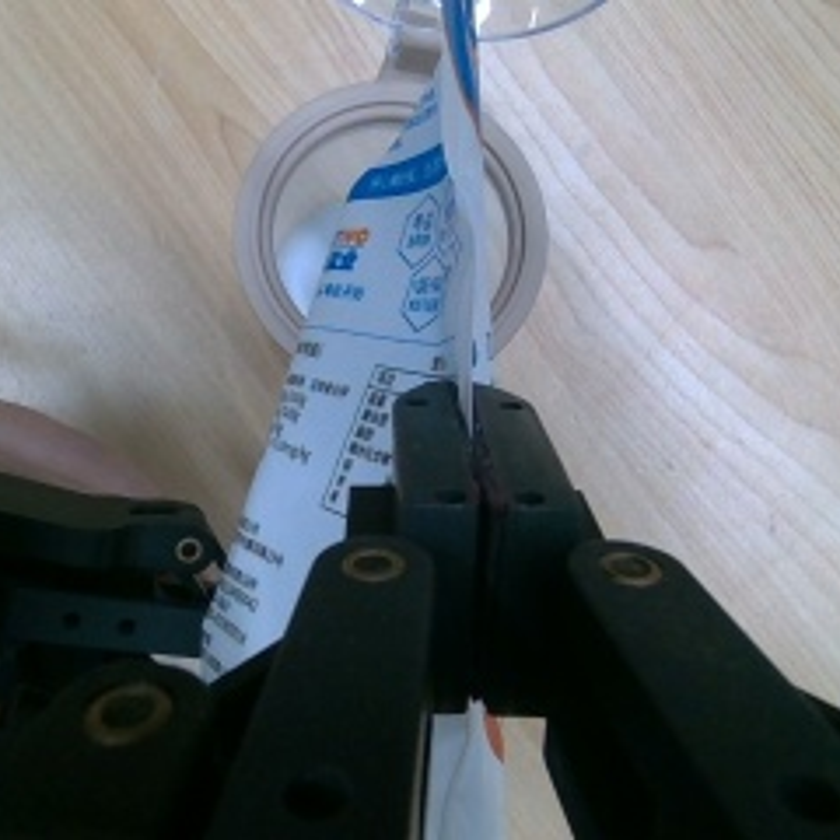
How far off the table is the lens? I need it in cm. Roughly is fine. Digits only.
28
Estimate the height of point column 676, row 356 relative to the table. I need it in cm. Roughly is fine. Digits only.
0
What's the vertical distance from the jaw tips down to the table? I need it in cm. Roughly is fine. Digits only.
17
